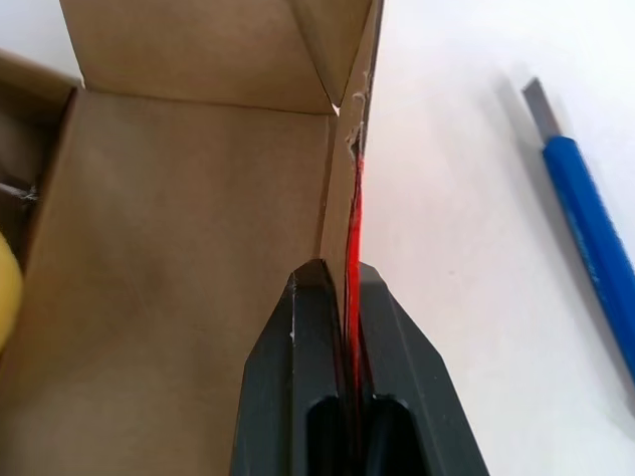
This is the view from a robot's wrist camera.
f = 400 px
Q1. Give a pixel on a blue cutter, and its distance along the optical axis in centimetres.
A1. [593, 239], 14.7 centimetres

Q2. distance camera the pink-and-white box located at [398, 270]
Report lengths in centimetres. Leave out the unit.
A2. No pink-and-white box in this image

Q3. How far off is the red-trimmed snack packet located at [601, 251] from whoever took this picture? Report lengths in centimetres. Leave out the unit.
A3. Not found

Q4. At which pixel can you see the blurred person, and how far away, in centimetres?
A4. Blurred person not found

